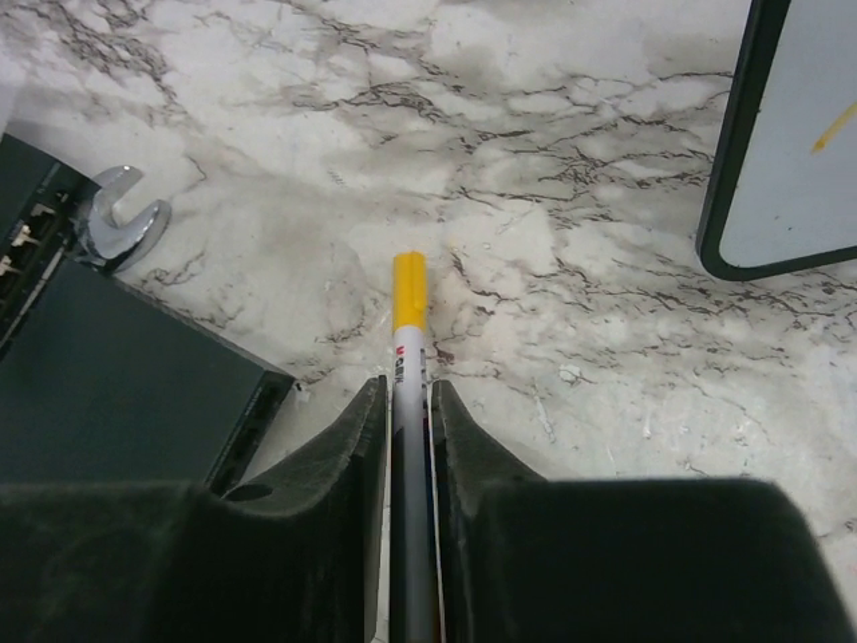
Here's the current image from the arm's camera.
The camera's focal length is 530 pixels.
If the camera rolled a full turn around its lens axis, which side of the image would the whiteboard @ (790, 213) be on, right or left? right
After a left-right mirror of this image, would the part of the whiteboard @ (790, 213) sit in the left or right half? left
